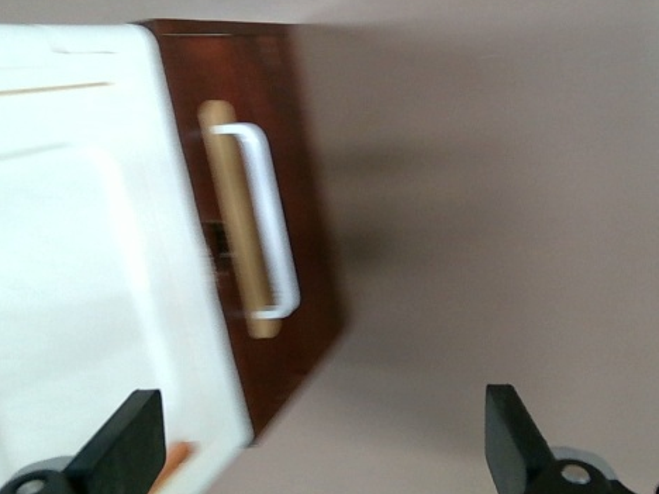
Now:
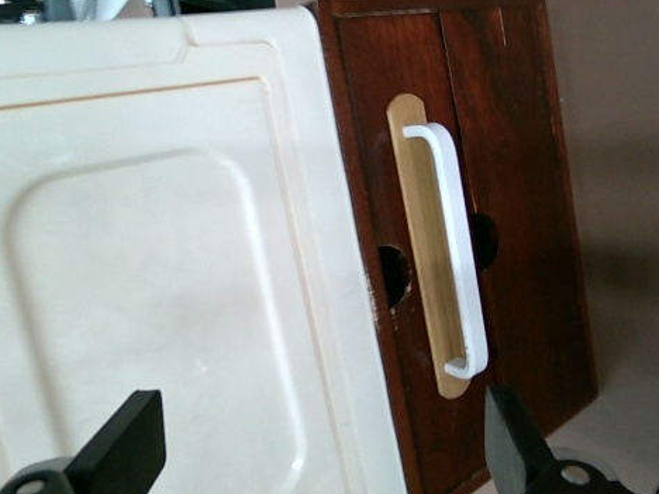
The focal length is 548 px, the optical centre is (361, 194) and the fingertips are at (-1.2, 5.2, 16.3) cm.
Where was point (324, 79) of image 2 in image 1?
[165, 87]
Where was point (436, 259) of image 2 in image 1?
[246, 230]
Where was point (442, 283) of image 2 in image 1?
[252, 249]
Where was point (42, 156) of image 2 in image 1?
out of view
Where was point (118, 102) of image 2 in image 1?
[1, 99]
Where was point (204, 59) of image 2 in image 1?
[68, 65]
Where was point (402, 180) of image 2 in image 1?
[212, 168]
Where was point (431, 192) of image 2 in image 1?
[242, 177]
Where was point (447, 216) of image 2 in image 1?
[260, 196]
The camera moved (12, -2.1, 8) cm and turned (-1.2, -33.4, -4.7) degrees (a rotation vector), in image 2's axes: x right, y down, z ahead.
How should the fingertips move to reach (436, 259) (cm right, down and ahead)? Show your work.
Match in image 1: (246, 230)
Lens distortion: small
With the camera's turn undone = (246, 230) rotated by (1.2, 33.4, 4.7) degrees = (575, 224)
Shift in x = 575 - 436 = 139 px
Pixels from centre = 575 - 361 = 214 px
Depth = (focal length * move right - pixels from centre * move ahead) / shift = (548 * 12 - 214 * 8) / 139 = (6576 - 1712) / 139 = 4864 / 139 = 35.0 cm
Right of the camera = (x - centre x) * depth / focal length = (436 - 361) * 35.0 / 548 = 4.8 cm
Down from the camera = (y - centre y) * depth / focal length = (259 - 194) * 35.0 / 548 = 4.2 cm
From the fingertips = (right, down, depth) - fingertips = (4.8, 4.2, 35.0) - (-1.2, 5.2, 16.3) = (6.0, -1.0, 18.7) cm
Between the fingers? no
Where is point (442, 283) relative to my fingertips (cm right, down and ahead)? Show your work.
Match in image 1: (252, 249)
Lens distortion: small
With the camera's turn undone = (252, 249) rotated by (1.2, 33.4, 4.7) degrees = (579, 244)
Shift in x = 579 - 442 = 137 px
Pixels from centre = 579 - 361 = 218 px
Depth = (focal length * move right - pixels from centre * move ahead) / shift = (548 * 12 - 218 * 8) / 137 = (6576 - 1744) / 137 = 4832 / 137 = 35.3 cm
Right of the camera = (x - centre x) * depth / focal length = (442 - 361) * 35.3 / 548 = 5.2 cm
Down from the camera = (y - centre y) * depth / focal length = (283 - 194) * 35.3 / 548 = 5.7 cm
From the fingertips = (right, down, depth) - fingertips = (5.2, 5.7, 35.3) - (-1.2, 5.2, 16.3) = (6.4, 0.5, 19.0) cm
Between the fingers? no
